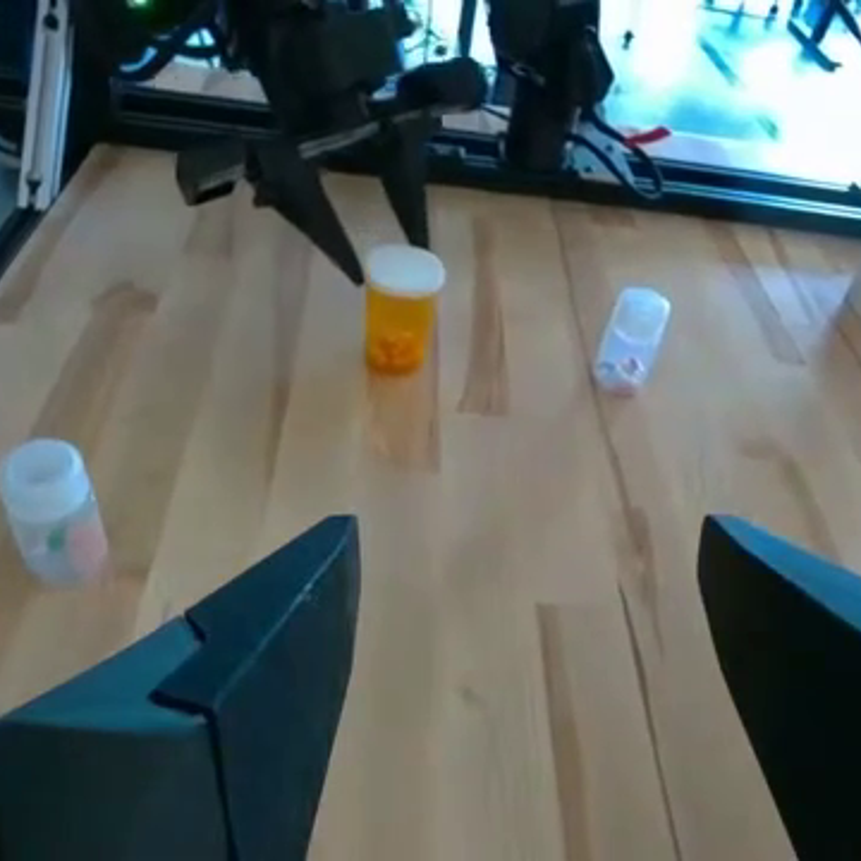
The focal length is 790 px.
From the white bottle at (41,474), the jaws are off to the right as seen in the photo.
Looking at the image, the white cap at (402,266) is positioned relative to the white bottle in this vertical direction: up.
With respect to the fingertips, the white cap at (402,266) shows up on the left side of the frame.
